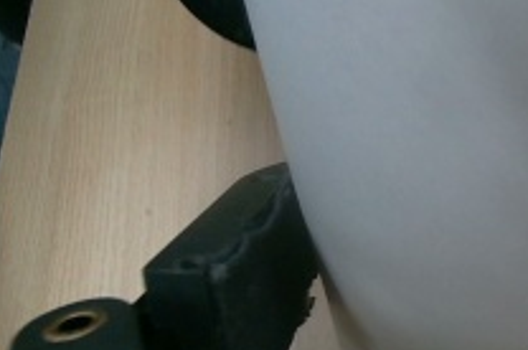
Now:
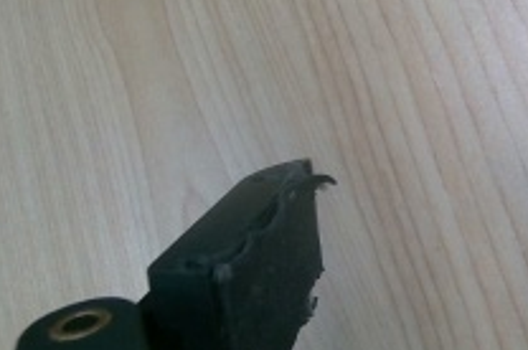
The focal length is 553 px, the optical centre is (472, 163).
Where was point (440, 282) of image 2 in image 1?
out of view
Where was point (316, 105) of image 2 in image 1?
hidden
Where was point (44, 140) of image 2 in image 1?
hidden
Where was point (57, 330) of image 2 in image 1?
on the gripper
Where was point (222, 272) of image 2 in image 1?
on the gripper
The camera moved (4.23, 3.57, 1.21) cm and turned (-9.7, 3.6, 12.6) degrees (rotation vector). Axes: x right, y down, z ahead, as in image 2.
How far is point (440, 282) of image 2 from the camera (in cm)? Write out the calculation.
Match in image 1: out of view, so can't triangulate
Depth by eye: about 14.7 cm
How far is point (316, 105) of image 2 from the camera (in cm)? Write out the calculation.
Match in image 1: hidden, so can't triangulate
Depth by eye: about 16.4 cm
